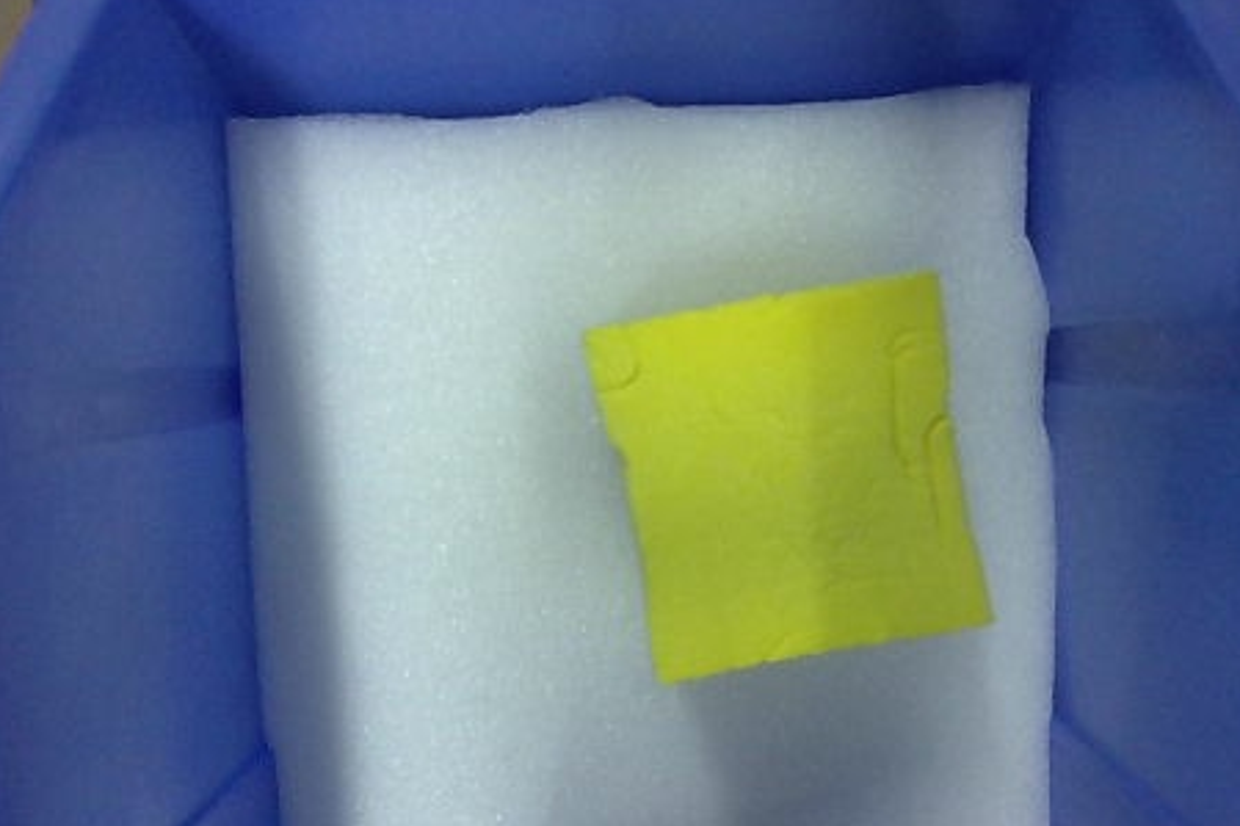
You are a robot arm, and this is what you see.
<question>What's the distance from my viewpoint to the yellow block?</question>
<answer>0.214m</answer>
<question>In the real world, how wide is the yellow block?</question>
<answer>0.055m</answer>
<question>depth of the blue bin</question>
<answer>0.189m</answer>
